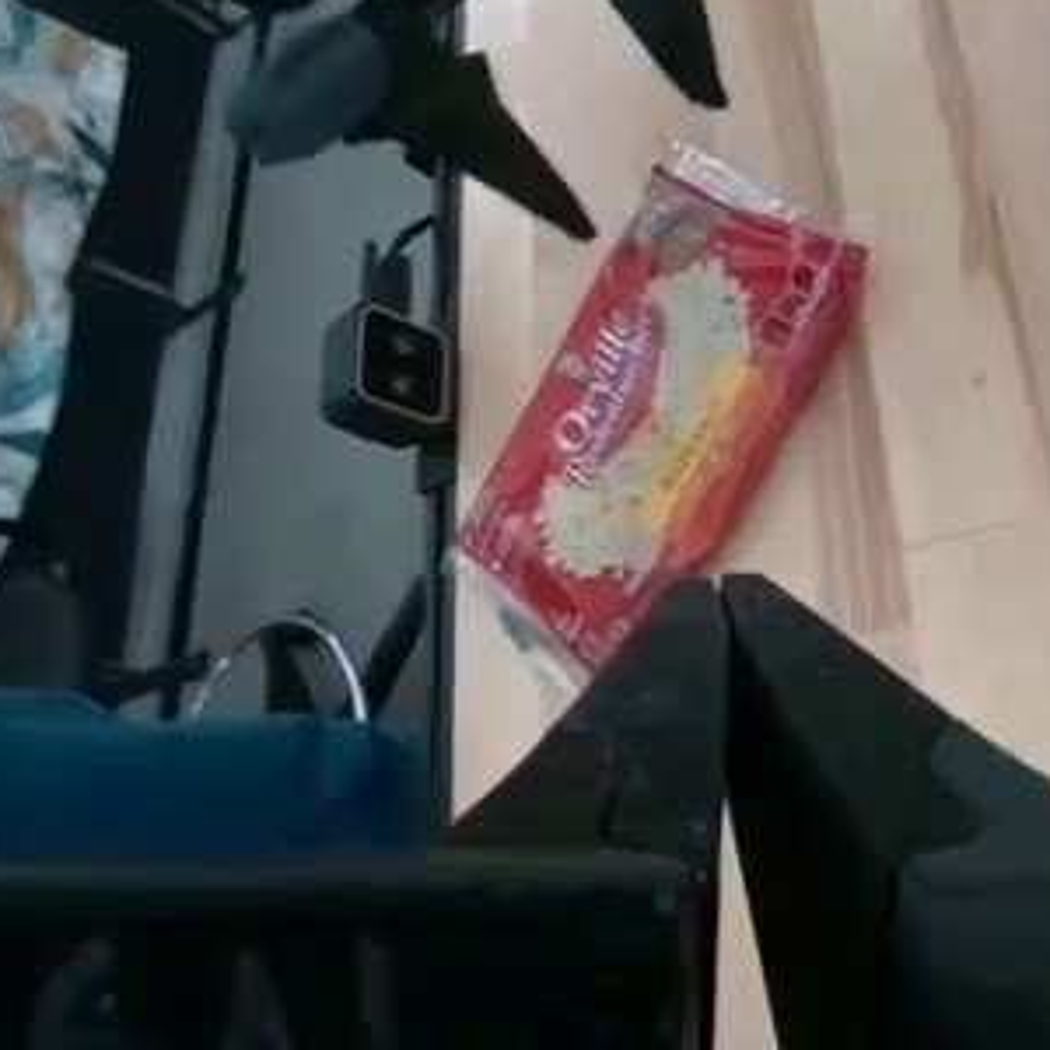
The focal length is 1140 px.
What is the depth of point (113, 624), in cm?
219.4
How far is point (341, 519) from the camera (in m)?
1.943
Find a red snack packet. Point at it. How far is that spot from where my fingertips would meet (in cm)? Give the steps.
Where the fingertips would meet: at (706, 620), depth ~ 10.9 cm
Red snack packet: at (677, 386), depth ~ 37.8 cm
Ahead = object depth - fingertip depth = 37.8 - 10.9 = 26.9 cm
Right of the fingertips ~ 1.6 cm
Down from the fingertips ~ -3.2 cm
Distance = sqrt(ahead**2 + right**2 + down**2) = sqrt(26.9**2 + 1.6**2 + (-3.2)**2) = 27.1 cm
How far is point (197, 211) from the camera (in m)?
2.594
